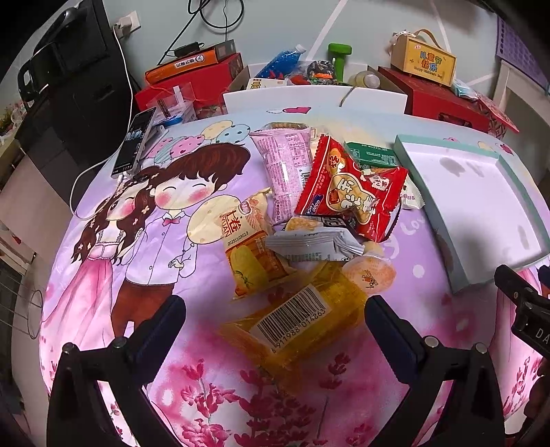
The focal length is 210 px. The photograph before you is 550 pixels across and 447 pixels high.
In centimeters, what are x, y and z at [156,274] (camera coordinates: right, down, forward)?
(-12.8, 4.0, 20.2)

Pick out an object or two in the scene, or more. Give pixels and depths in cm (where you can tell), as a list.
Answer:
- green box (373, 153): 23.4 cm
- barcode (296, 318): 12.6 cm
- red packet (354, 193): 14.6 cm
- cable (130, 86)
- pink packet (285, 165): 19.0 cm
- orange packet (249, 251): 16.5 cm

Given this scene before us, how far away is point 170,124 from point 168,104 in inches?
2.16

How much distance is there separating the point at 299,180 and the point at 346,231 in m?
0.075

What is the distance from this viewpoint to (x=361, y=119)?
1.059 ft

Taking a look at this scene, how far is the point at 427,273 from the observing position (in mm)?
168

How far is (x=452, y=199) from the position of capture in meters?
0.207

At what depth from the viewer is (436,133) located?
297 mm

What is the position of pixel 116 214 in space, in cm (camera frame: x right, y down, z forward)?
(-23.6, -3.3, 25.1)

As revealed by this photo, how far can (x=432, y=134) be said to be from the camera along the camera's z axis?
0.295 metres

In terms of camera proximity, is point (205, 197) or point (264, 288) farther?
point (205, 197)

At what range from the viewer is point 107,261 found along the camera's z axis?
0.718 ft

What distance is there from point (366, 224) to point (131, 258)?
25.9 cm

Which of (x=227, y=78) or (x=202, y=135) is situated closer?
(x=202, y=135)

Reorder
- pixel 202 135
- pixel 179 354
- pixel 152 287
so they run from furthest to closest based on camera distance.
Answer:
1. pixel 202 135
2. pixel 152 287
3. pixel 179 354

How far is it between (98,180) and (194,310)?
15.28 inches

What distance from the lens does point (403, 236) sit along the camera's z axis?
0.193 metres

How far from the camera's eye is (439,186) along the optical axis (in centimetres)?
22.1
